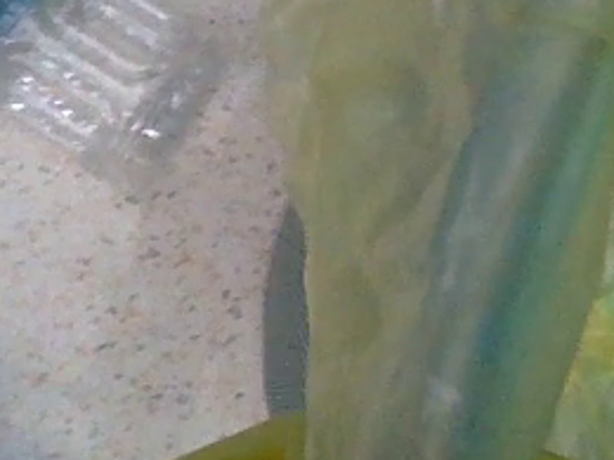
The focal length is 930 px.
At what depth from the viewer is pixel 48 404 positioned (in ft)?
1.101

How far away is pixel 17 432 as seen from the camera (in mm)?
334

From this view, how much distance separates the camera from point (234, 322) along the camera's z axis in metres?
0.344

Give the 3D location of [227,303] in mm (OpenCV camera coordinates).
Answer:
(-28, 26, 343)

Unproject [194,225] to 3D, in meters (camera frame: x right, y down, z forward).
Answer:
(-0.040, -0.002, 0.340)

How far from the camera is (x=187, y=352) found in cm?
34.2

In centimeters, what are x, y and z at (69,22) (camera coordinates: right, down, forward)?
(-7.2, -6.3, 27.7)

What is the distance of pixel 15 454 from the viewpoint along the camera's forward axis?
33.4 cm

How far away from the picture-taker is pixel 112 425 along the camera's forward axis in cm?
33.9

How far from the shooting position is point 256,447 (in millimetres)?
83

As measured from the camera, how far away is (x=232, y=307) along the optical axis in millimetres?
343

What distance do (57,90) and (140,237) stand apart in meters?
0.074

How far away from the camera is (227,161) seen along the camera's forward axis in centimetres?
34.1
